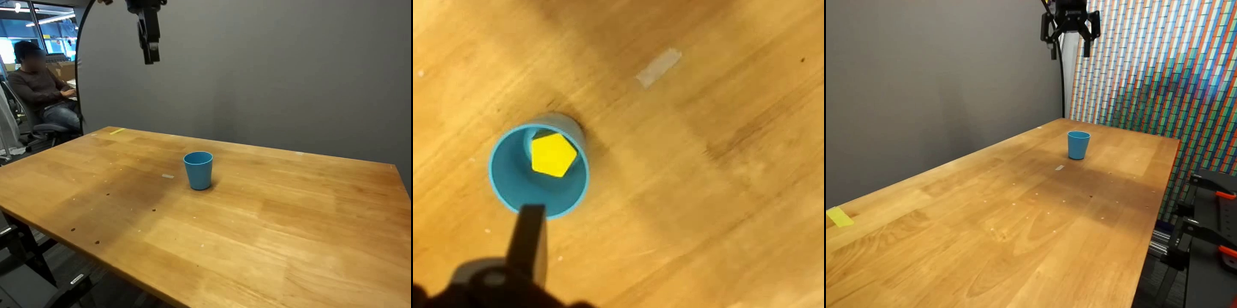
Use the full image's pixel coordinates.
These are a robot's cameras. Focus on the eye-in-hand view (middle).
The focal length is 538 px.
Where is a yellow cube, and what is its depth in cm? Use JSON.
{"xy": [553, 155], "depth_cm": 46.0}
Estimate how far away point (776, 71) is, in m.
0.454
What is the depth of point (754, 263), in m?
0.516
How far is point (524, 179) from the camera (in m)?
0.474
